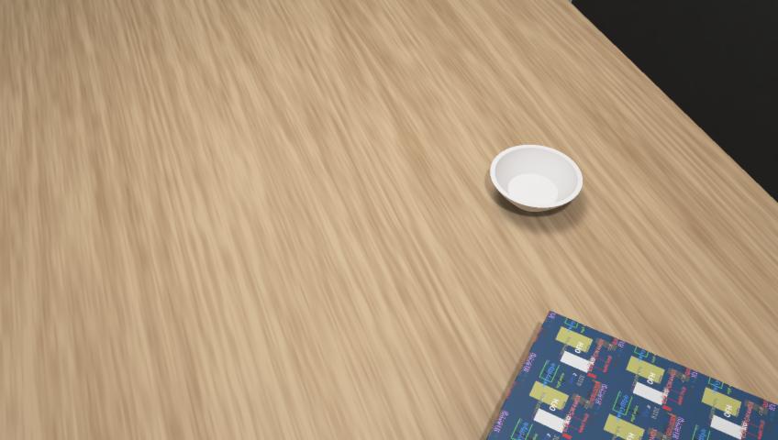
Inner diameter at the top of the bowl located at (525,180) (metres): 0.079 m
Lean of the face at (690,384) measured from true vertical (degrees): 90 deg
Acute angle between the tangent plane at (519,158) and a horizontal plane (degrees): 54 deg
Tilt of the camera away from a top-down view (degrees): 43 deg
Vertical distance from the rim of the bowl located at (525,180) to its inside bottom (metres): 0.021 m
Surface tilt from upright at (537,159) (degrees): 37 deg
